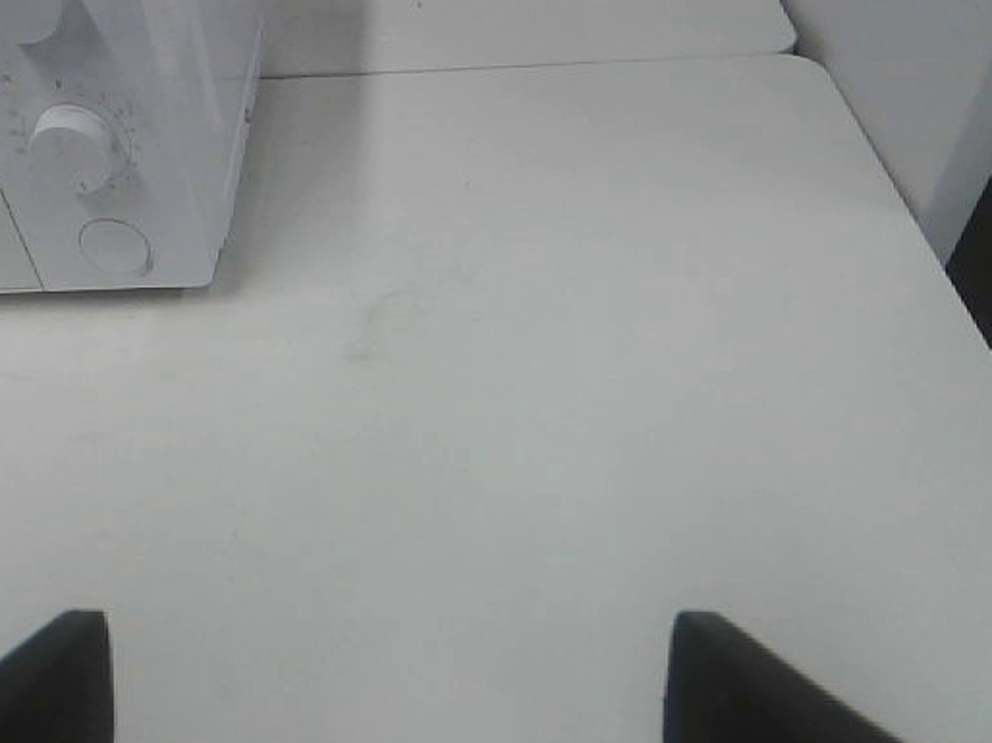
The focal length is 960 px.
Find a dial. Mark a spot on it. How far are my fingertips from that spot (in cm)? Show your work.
Where the fingertips would meet: at (393, 675), depth ≈ 12.0 cm
Dial: at (80, 153), depth ≈ 44.1 cm
Ahead = object depth − fingertip depth = 44.1 − 12.0 = 32.1 cm
Right of the fingertips ≈ -14.2 cm
Down from the fingertips ≈ -15.5 cm
Straight-line distance = √(ahead² + right² + down²) = √(32.1² + (-14.2)² + (-15.5)²) = 38.4 cm
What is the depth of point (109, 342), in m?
0.520
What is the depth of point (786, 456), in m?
0.443
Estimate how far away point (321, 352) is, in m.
0.505
